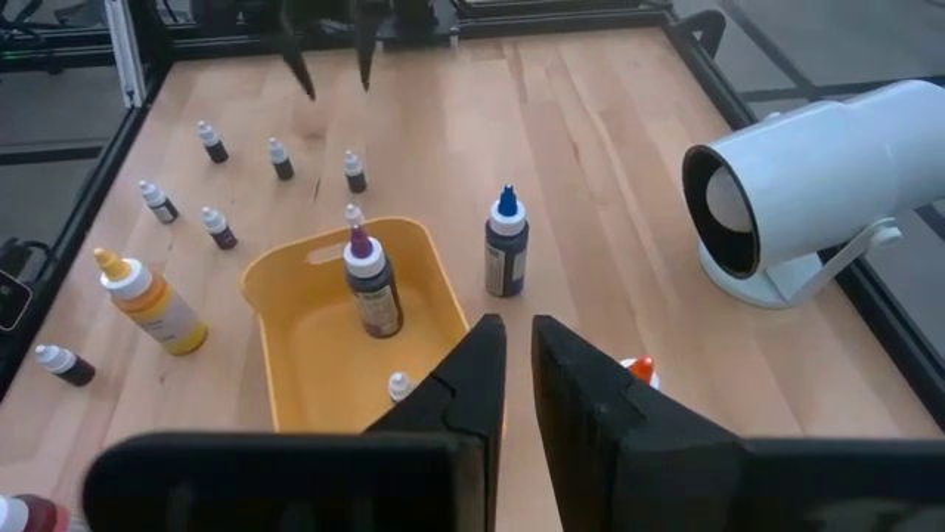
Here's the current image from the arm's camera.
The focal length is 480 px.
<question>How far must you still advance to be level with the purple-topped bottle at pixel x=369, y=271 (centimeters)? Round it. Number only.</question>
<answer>22</answer>
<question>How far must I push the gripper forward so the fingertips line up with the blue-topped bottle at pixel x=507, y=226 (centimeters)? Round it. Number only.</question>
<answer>25</answer>
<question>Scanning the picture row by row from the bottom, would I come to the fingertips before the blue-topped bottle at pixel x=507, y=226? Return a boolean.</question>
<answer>True</answer>
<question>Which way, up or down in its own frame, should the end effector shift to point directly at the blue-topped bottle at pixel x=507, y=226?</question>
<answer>down</answer>
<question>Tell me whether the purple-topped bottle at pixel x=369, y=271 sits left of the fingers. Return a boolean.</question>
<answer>True</answer>
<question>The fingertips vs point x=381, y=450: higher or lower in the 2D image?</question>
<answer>Higher</answer>
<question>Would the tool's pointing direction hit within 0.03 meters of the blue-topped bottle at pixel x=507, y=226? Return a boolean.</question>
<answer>False</answer>
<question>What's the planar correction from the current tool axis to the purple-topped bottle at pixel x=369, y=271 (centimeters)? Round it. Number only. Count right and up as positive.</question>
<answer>[-8, -7]</answer>
